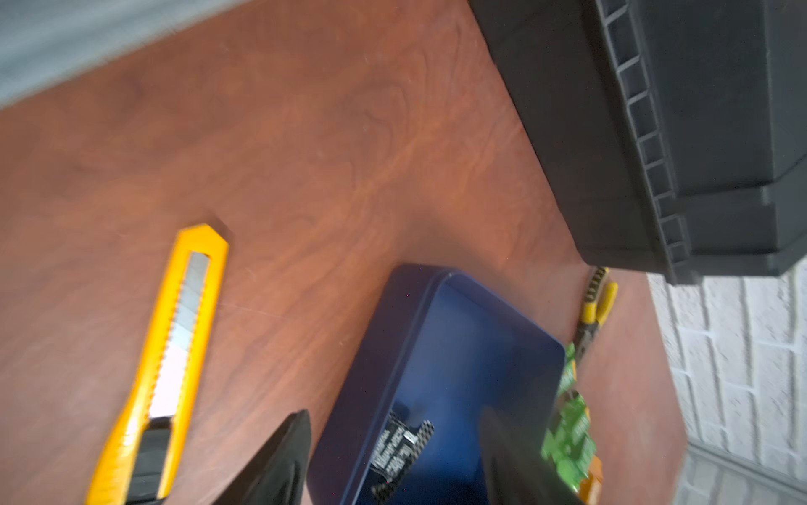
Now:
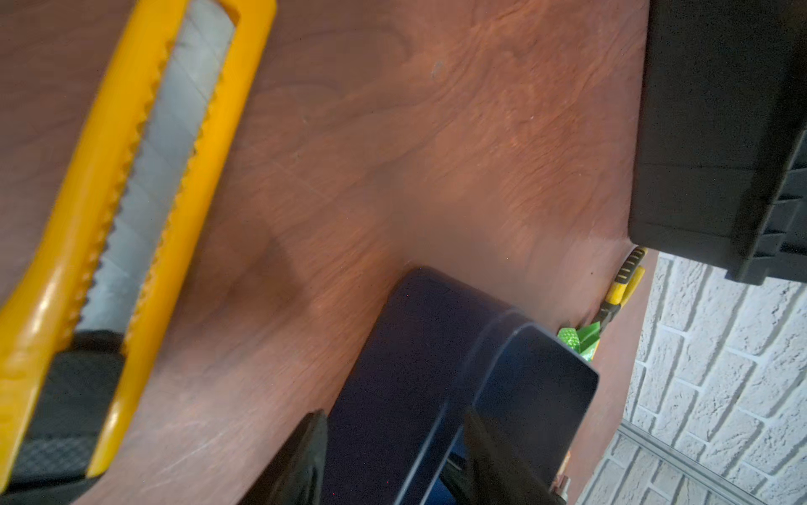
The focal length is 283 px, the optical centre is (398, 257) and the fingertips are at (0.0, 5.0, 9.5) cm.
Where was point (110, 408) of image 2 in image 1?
[166, 459]
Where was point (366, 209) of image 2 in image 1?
[306, 315]
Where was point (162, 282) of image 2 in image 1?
[188, 387]
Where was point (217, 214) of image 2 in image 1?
[213, 343]
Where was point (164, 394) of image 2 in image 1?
[195, 450]
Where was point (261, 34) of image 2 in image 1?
[223, 257]
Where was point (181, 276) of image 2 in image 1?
[197, 381]
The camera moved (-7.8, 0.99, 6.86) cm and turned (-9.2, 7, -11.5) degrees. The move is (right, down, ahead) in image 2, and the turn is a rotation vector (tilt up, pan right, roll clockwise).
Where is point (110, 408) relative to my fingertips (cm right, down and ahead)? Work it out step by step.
Same point in image 1: (166, 459)
Lens distortion: small, but non-square pixels can throw off triangulation
Estimated depth ≈ 7.6 cm
Right of the camera ≈ -7.8 cm
Down from the camera ≈ 3.8 cm
Offset = (right, down, depth) − fingertips = (-7.8, 3.8, 7.6) − (0.0, 5.0, 9.5) = (-7.8, -1.2, -1.9) cm
Would the fingertips close on that exact spot? no
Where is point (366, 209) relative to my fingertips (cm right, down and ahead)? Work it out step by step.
Same point in image 1: (306, 315)
Lens distortion: small
Without the rotation = (306, 315) rotated by (9.2, -7, 11.5) degrees = (262, 247)
Parallax in x = 262 − 366 = -104 px
Pixels from centre = 262 − 398 = -136 px
Depth = (focal length × move right − pixels from centre × move ahead) ÷ parallax = (283 × (-7.8) − (-136) × 6.86) ÷ (-104) = (-2207.4 − (-932.96)) ÷ (-104) = -1274.44 ÷ (-104) = 12.3 cm
Right of the camera ≈ -1.4 cm
Down from the camera ≈ -1.9 cm
Offset = (right, down, depth) − fingertips = (-1.4, -1.9, 12.3) − (0.0, 5.0, 9.5) = (-1.4, -6.9, 2.8) cm
Would the fingertips close on that exact spot? no
